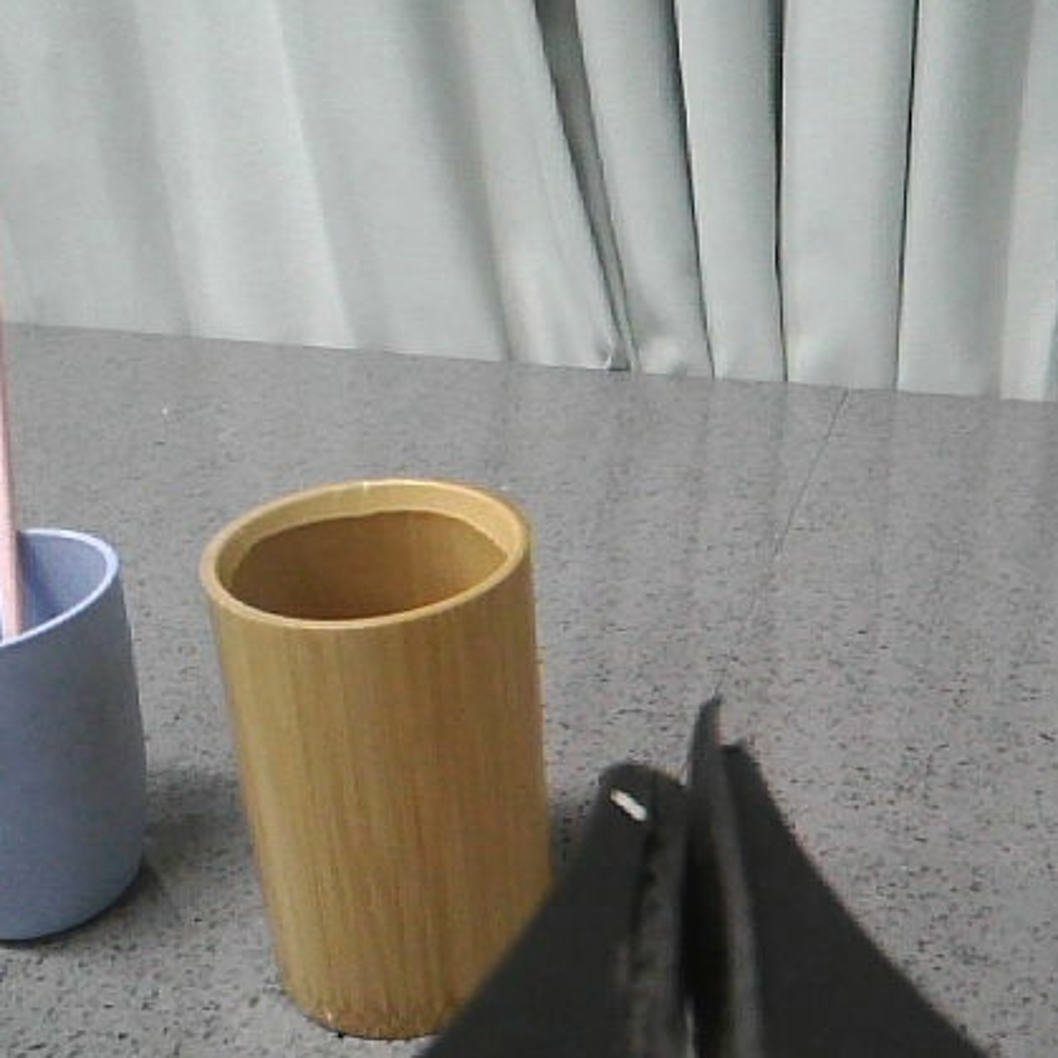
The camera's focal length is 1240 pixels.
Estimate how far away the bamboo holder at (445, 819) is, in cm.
33.6
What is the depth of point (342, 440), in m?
0.73
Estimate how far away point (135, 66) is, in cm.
85.2
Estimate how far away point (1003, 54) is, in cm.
69.7
